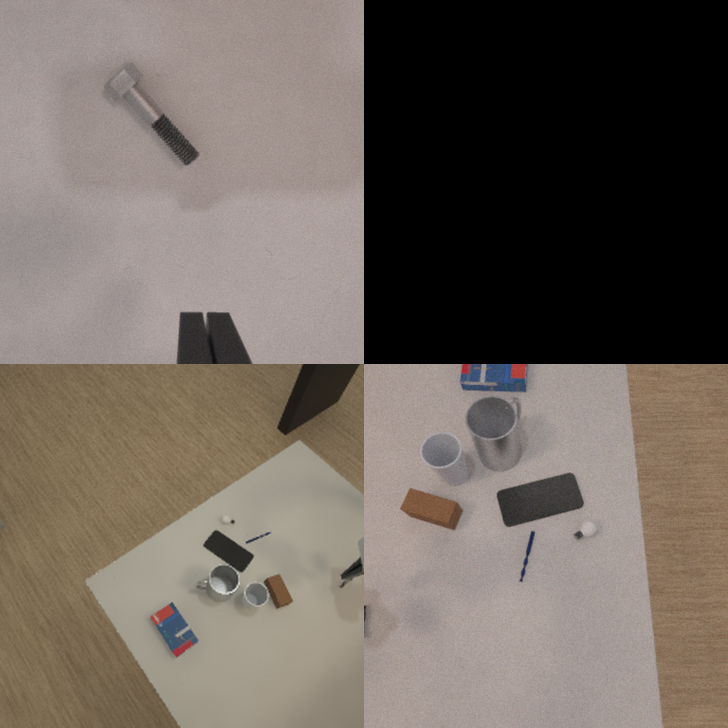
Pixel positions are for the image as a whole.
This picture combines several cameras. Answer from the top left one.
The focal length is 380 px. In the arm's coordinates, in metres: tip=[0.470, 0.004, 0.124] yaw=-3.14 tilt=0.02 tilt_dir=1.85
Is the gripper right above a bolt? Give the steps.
Bolt: at (150, 111)
Where the gripper would land: (180, 214)
Offset right in the image ≈ -0.017 m
Offset up in the image ≈ 0.056 m
Image right, in the arm's axes = (cos(yaw), sin(yaw)) = (cos(-3.14), sin(-3.14)) = (-1.000, -0.002)
Image up, in the arm's axes = (-sin(yaw), cos(yaw)) = (0.002, -1.000)
Move = offset right × image right + offset up × image up = -0.017 × (-1.000, -0.002) + 0.056 × (0.002, -1.000) = (0.017, -0.056) m
Goal = tip + move = (0.470, 0.004) + (0.017, -0.056) = (0.487, -0.052) m
Distance to move = √(0.017² + (-0.056)²) = 0.059 m
Lined up (within 0.02 m)? 0.059 ≥ 0.02, so no
